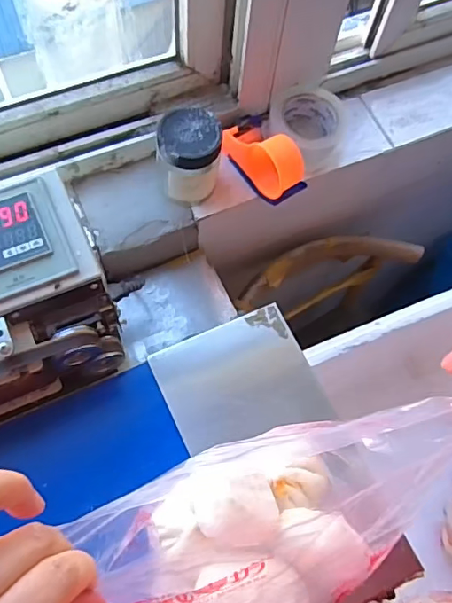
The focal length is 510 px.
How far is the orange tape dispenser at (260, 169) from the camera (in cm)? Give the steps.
Opposite edges: (222, 152), (301, 152)
Real size ≈ 11.0 cm
Apparent size = 301 − 222 = 79 px
Depth = focal length × real size / apparent size = 510 × 11.0 / 79 = 71.0 cm
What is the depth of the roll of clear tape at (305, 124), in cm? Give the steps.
Opposite edges: (307, 87), (307, 172)
Real size ≈ 12.6 cm
Apparent size = 172 − 87 = 85 px
Depth = focal length × real size / apparent size = 510 × 12.6 / 85 = 75.6 cm
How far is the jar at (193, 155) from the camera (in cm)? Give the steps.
Opposite edges: (188, 105), (188, 205)
Real size ≈ 13.5 cm
Apparent size = 205 − 105 = 100 px
Depth = focal length × real size / apparent size = 510 × 13.5 / 100 = 68.8 cm
